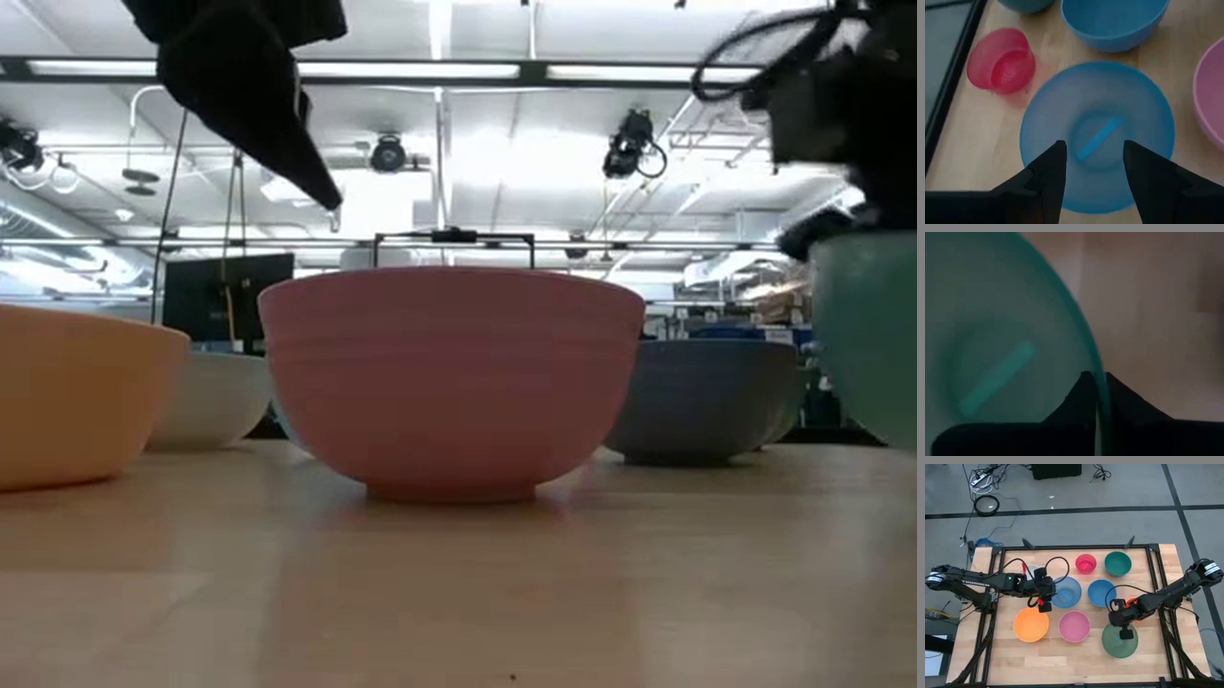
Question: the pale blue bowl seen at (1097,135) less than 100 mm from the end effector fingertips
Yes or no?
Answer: no

